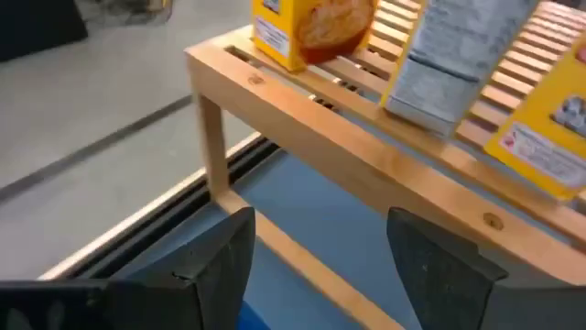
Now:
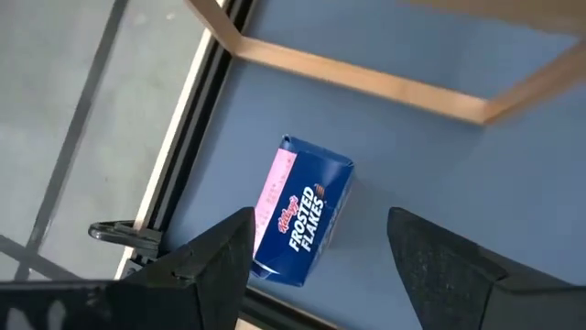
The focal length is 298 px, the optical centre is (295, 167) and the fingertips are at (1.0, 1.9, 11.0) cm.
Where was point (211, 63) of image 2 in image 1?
[188, 195]
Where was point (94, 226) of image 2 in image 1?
out of view
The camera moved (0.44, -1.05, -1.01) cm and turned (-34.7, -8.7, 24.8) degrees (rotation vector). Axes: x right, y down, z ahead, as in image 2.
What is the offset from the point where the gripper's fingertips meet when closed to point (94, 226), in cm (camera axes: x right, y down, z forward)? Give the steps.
In image 1: out of view, so can't triangulate
Depth by eye ≈ 27.7 cm
Right of the camera ≈ -18.9 cm
Down from the camera ≈ 5.6 cm
From the fingertips = (right, down, depth) - fingertips = (-18.9, 5.6, 27.7) - (1.0, 1.9, 11.0) = (-19.9, 3.7, 16.7) cm
Between the fingers? no
